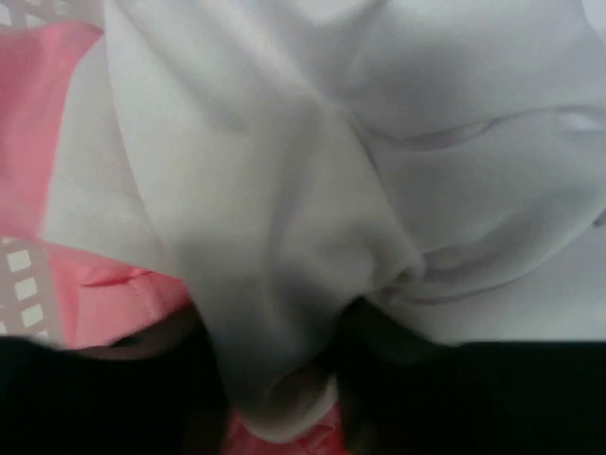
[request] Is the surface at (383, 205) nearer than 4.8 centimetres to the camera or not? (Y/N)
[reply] N
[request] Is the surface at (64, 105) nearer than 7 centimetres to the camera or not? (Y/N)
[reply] N
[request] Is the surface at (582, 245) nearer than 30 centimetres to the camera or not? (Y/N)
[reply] Y
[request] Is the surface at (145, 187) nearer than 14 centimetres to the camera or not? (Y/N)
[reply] Y
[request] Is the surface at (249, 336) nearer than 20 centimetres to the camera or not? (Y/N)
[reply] Y
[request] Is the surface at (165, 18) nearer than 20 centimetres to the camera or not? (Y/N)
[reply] Y
